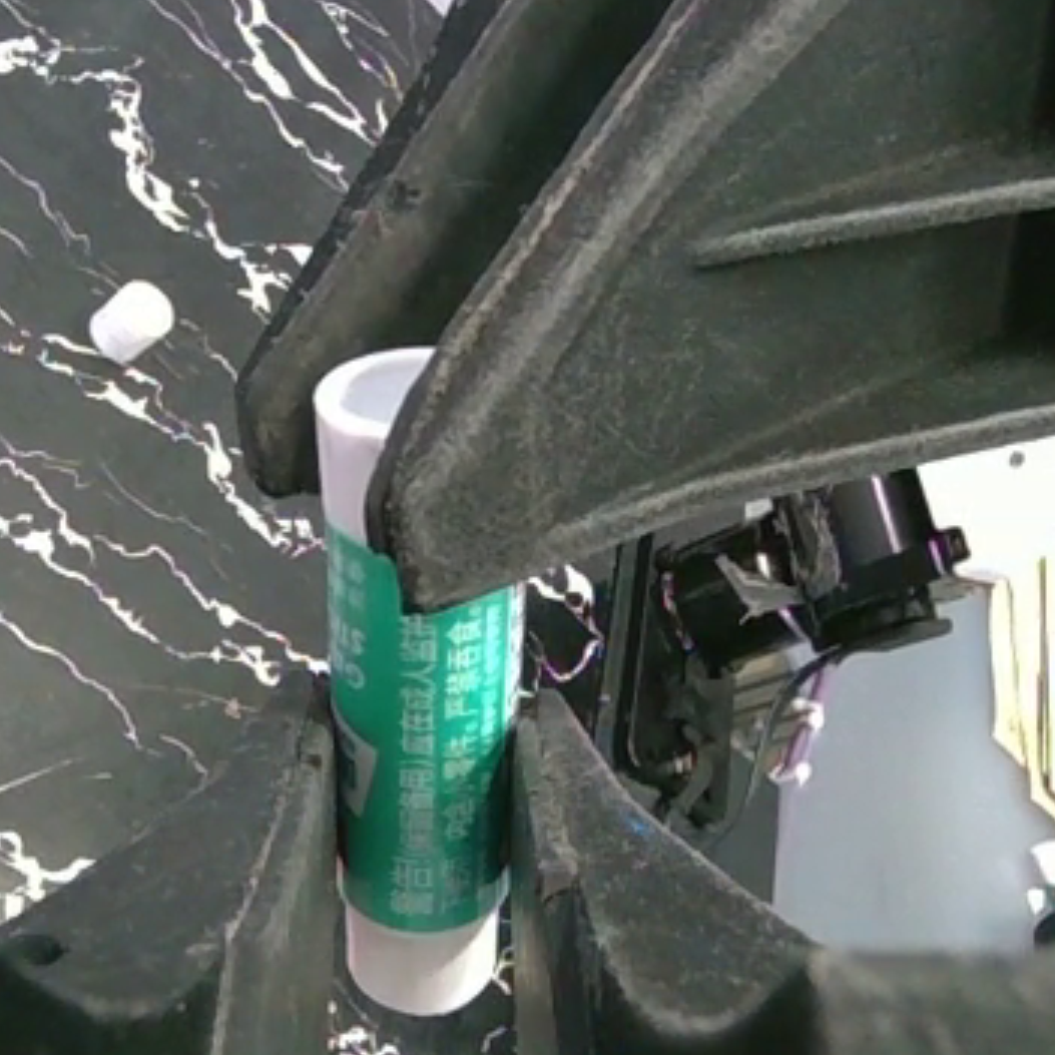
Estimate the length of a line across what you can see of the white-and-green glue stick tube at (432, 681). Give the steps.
Real size ≈ 1.8 cm
Endpoints: (332, 687), (518, 676)
Size in pixels = √((518 − 332)² + (687 − 676)²) = 186 px
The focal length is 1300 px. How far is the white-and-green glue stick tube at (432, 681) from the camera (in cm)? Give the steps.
Distance from the camera = focal length × real size / size in pixels = 1300 × 1.8 / 186 = 12.6 cm
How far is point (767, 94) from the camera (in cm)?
10.2
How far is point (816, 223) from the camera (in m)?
0.108
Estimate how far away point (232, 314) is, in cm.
48.7
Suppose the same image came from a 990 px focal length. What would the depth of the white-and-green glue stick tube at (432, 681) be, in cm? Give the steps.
Distance from the camera = focal length × real size / size in pixels = 990 × 1.8 / 186 = 9.6 cm
